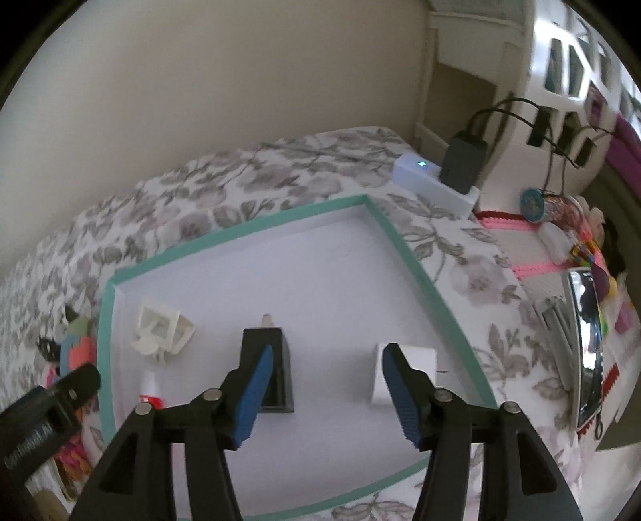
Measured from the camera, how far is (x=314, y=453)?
13.8 centimetres

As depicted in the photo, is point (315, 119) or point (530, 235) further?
point (315, 119)

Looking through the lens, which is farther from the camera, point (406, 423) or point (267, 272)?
point (267, 272)

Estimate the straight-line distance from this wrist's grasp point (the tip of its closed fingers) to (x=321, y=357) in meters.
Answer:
0.051

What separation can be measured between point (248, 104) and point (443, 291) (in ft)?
1.381

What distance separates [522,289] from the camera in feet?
0.684

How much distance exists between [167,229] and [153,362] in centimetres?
16.2

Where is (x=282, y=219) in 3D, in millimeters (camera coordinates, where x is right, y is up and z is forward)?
(-40, 60, 225)

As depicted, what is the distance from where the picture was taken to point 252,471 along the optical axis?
129mm

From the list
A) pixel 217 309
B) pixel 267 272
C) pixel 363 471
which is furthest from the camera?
pixel 267 272

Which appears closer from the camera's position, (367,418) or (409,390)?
(409,390)

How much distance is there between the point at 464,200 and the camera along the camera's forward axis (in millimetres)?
245

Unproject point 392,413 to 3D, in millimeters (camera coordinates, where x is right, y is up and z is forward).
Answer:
(47, -93, 153)

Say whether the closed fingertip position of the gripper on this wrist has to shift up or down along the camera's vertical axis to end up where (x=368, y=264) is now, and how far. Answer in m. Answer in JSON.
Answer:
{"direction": "up", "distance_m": 0.053}

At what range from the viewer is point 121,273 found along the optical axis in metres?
0.188

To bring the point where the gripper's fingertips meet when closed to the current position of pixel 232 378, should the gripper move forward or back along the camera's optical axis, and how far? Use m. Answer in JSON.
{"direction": "back", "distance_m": 0.046}

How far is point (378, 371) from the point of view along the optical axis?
0.144 meters

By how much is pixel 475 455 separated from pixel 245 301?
231 millimetres

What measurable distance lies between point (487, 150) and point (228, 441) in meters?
0.311

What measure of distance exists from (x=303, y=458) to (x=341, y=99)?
0.520 m

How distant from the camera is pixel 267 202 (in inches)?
10.33

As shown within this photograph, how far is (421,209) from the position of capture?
268mm

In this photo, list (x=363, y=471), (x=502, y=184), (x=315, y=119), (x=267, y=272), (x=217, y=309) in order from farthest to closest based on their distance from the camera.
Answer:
(x=315, y=119) > (x=502, y=184) > (x=267, y=272) > (x=217, y=309) > (x=363, y=471)

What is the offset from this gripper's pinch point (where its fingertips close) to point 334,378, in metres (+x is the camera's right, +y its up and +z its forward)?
(0.006, -0.033, 0.039)

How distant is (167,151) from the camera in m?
0.343

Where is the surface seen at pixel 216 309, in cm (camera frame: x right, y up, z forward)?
(-9.3, -2.3, 19.8)

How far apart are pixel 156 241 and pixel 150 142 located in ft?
0.827
